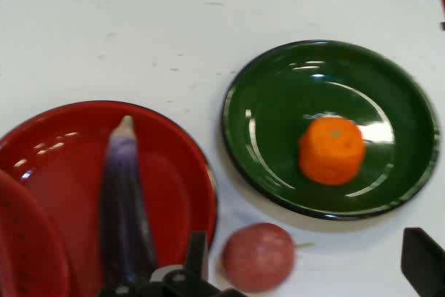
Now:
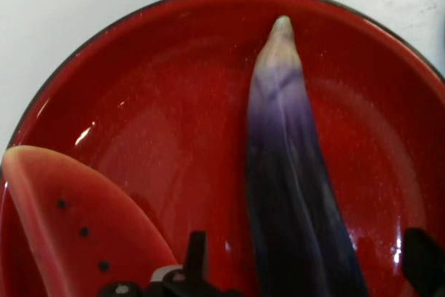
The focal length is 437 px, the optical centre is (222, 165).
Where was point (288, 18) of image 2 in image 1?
[130, 116]
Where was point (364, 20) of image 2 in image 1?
[165, 118]
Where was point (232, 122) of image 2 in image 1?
[101, 168]
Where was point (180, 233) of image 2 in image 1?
[62, 225]
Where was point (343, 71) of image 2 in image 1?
[159, 143]
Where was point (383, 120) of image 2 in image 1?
[178, 168]
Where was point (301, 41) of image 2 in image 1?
[139, 128]
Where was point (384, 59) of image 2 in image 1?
[174, 136]
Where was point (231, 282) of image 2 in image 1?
[88, 250]
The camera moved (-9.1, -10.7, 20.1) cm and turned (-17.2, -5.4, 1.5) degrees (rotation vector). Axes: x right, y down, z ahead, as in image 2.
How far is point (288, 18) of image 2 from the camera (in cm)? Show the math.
Match in image 1: (130, 116)
Lens distortion: small
With the camera's turn undone = (130, 116) rotated by (17.2, 5.4, -1.5) degrees = (164, -22)
Disparity in x = 164 - 288 = -124 px
Pixels from centre = 164 - 222 = -58 px
Depth = (focal length · move right - pixels from centre · move ahead) / disparity = (437 · (-9.1) - (-58) · 20.1) / (-124) = (-3976.7 - (-1165.8)) / (-124) = -2810.9 / (-124) = 22.7 cm
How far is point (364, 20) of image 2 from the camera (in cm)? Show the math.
Match in image 1: (165, 118)
Lens distortion: small
With the camera's turn undone = (165, 118) rotated by (17.2, 5.4, -1.5) degrees = (201, -21)
Disparity in x = 201 - 364 = -163 px
Pixels from centre = 201 - 222 = -21 px
Depth = (focal length · move right - pixels from centre · move ahead) / disparity = (437 · (-9.1) - (-21) · 20.1) / (-163) = (-3976.7 - (-422.1)) / (-163) = -3554.6 / (-163) = 21.8 cm
